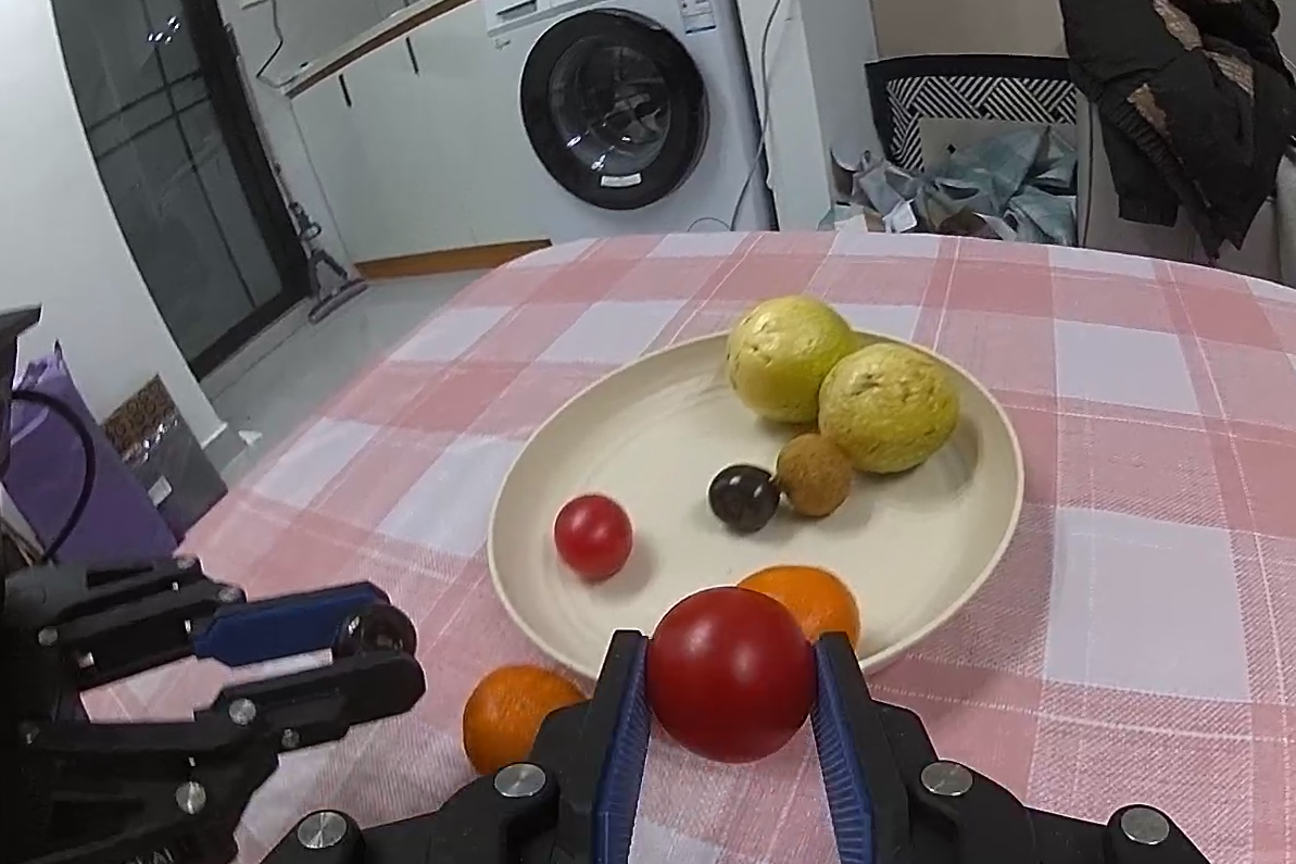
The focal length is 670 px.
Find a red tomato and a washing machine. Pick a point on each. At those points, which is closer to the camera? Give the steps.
Red tomato: pixel (730, 674), depth ≈ 10.5 cm
Washing machine: pixel (621, 76), depth ≈ 144.2 cm
Compare the depths: 10.5 < 144.2
Closer: red tomato
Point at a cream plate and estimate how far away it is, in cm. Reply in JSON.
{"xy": [645, 439], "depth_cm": 30.2}
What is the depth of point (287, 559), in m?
0.30
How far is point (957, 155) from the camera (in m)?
1.54
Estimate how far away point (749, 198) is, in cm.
134.2
